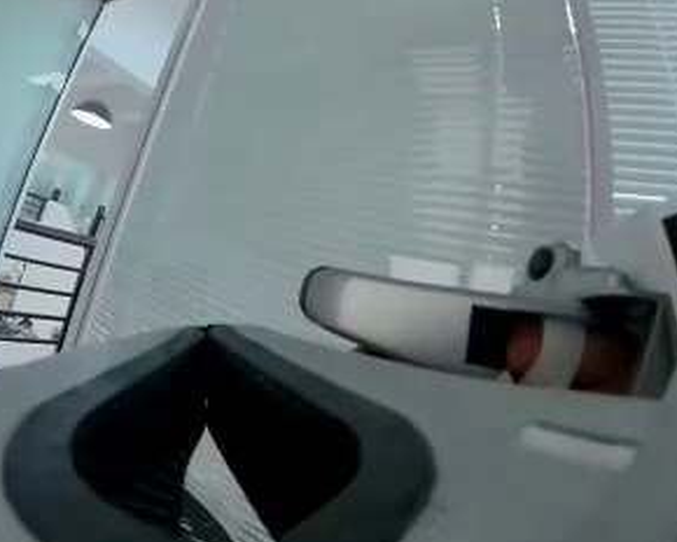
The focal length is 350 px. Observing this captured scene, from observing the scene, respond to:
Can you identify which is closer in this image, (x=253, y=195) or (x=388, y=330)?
(x=388, y=330)

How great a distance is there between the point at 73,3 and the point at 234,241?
1.758 meters

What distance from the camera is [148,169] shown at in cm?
90.4

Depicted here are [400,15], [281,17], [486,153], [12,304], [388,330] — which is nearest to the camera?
[388,330]

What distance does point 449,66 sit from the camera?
0.681m

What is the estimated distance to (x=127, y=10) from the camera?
1.345 metres

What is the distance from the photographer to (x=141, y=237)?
2.869 ft

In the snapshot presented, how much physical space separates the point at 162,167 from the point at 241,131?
27.5 cm

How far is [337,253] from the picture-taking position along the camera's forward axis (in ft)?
2.352

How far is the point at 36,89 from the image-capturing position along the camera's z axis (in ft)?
3.760

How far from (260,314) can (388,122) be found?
0.476 m

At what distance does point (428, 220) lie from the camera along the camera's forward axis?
26.64 inches

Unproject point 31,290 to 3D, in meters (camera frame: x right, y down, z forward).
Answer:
(-1.832, 0.259, 1.697)

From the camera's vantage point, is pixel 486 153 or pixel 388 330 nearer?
pixel 388 330

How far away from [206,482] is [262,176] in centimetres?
69.0

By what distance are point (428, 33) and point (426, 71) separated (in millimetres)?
100

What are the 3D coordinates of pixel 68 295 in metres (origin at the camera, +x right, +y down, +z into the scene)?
(-1.763, 0.282, 1.987)

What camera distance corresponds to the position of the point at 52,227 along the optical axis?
172.1 cm

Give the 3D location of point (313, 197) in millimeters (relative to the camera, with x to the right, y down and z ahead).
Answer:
(-47, -151, 745)

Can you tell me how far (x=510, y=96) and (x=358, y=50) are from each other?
13.88 inches

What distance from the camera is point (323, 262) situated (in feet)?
2.376

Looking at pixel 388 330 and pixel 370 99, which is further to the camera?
pixel 370 99

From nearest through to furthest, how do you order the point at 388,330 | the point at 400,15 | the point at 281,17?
the point at 388,330 → the point at 400,15 → the point at 281,17
